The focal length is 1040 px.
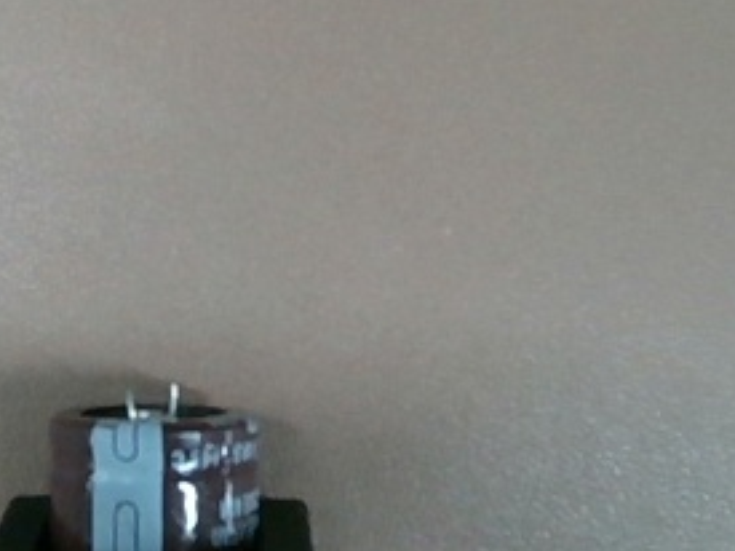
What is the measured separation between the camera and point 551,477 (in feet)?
0.584

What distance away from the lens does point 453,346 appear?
17.5cm

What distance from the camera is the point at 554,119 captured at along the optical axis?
0.181m

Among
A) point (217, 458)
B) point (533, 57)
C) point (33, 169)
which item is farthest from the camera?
point (533, 57)

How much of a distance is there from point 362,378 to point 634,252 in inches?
2.03

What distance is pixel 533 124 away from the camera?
180 mm

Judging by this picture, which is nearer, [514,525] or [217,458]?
[217,458]

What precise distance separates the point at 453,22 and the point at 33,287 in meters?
0.083

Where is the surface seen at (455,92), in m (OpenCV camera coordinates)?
(0.015, -0.031, 0.177)

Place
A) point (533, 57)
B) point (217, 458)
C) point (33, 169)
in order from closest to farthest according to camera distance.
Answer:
point (217, 458) → point (33, 169) → point (533, 57)

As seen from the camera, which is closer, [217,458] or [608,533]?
[217,458]

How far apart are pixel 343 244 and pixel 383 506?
0.043 m

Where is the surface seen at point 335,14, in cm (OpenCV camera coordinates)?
(-0.6, -4.4, 17.3)

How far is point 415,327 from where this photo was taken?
6.84 inches

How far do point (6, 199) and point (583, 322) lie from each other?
0.097 m

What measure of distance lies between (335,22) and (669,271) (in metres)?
0.071

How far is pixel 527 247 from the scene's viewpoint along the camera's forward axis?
0.179 metres

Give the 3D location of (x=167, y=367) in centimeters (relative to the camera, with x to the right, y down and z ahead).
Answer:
(-3.2, 1.5, 16.4)

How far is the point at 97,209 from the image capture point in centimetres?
16.2

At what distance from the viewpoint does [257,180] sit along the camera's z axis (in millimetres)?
169

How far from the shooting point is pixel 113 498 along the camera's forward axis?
0.441ft

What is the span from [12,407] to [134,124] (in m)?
0.049
